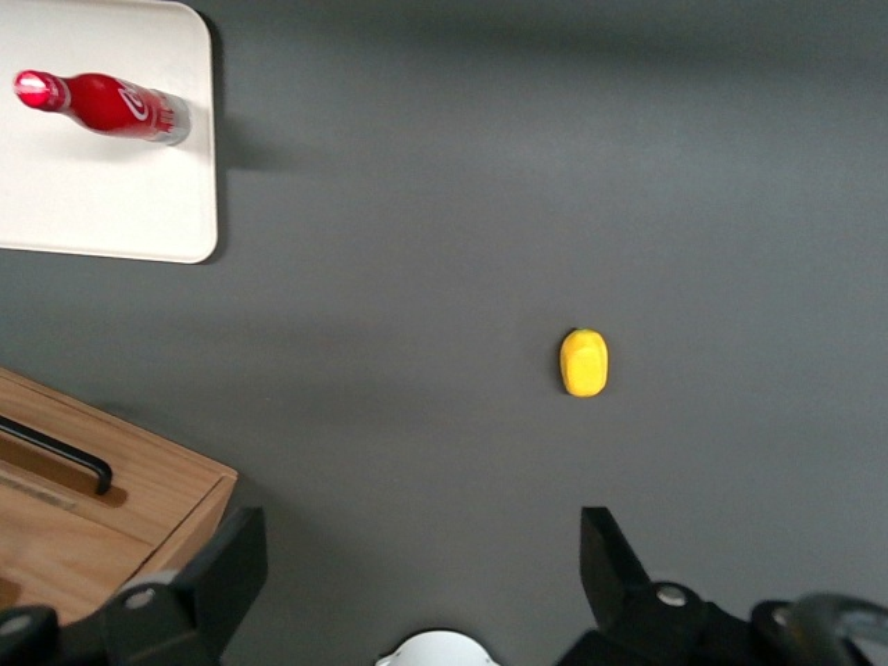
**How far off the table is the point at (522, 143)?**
0.0 cm

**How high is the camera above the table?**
60.6 cm

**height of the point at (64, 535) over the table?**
19.1 cm

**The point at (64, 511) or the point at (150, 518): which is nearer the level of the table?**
The point at (150, 518)

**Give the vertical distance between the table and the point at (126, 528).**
15.7 cm

